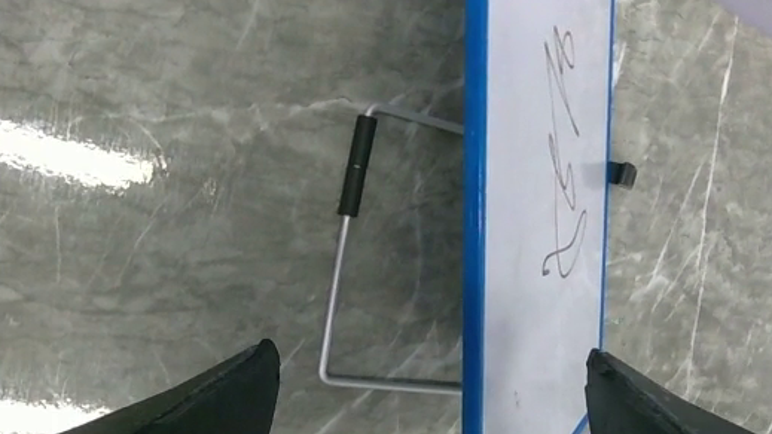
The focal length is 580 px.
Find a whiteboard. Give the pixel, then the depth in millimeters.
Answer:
(x=539, y=229), 224 millimeters
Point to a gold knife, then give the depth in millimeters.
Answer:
No gold knife visible
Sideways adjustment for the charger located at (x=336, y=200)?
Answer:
Not in frame
